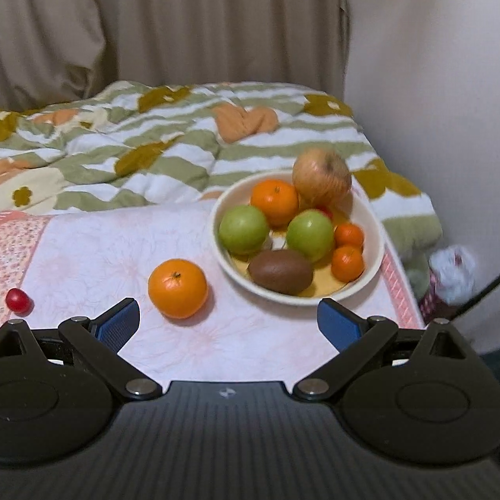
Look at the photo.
Ignore everything else; how wide is the loose orange at (177, 287)?
It's about 2.2 in across.
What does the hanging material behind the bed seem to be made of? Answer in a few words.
Fabric, like a curtain
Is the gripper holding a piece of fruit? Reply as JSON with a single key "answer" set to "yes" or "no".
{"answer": "no"}
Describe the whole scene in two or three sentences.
A bowl of mixed fruit sits on a pale cloth with pinkish patterned edges, with an orange and a small red fruit lying outside it. Behind it is a bed with a green, white and orange patterned cover, and a curtain hangs at the back. Two black gripper fingers with blue pads reach in from the bottom of the view.
